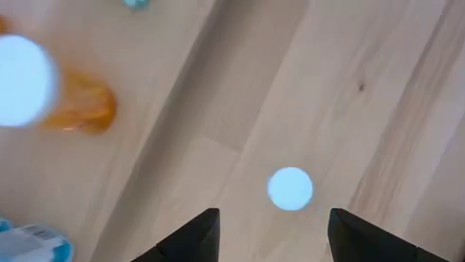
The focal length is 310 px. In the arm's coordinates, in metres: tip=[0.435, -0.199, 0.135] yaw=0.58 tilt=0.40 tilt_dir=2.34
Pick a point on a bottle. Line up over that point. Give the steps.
Bottle: pixel (27, 93)
Spot straight below the gripper: (272, 204)
Offset right in the image ≈ -0.118 m
Offset up in the image ≈ 0.061 m
Image right, in the arm's axes = (cos(yaw), sin(yaw)) = (cos(0.58), sin(0.58)) = (0.836, 0.548)
Image up, in the arm's axes = (-sin(yaw), cos(yaw)) = (-0.548, 0.836)
Move = offset right × image right + offset up × image up = -0.118 × (0.836, 0.548) + 0.061 × (-0.548, 0.836) = (-0.132, -0.014) m
Target = tip + move = (0.435, -0.199) + (-0.132, -0.014) = (0.303, -0.213) m
Length of the move = √((-0.132)² + (-0.014)²) = 0.133 m
Lined up before moving (within 0.02 m)? 0.133 ≥ 0.02, so no
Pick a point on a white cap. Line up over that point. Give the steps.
White cap: pixel (11, 77)
Spot straight below the gripper: (272, 204)
Offset right in the image ≈ -0.126 m
Offset up in the image ≈ 0.068 m
Image right, in the arm's axes = (cos(yaw), sin(yaw)) = (cos(0.58), sin(0.58)) = (0.836, 0.548)
Image up, in the arm's axes = (-sin(yaw), cos(yaw)) = (-0.548, 0.836)
Move = offset right × image right + offset up × image up = -0.126 × (0.836, 0.548) + 0.068 × (-0.548, 0.836) = (-0.143, -0.012) m
Target = tip + move = (0.435, -0.199) + (-0.143, -0.012) = (0.292, -0.211) m
Length of the move = √((-0.143)² + (-0.012)²) = 0.144 m
Lined up before moving (within 0.02 m)? 0.144 ≥ 0.02, so no
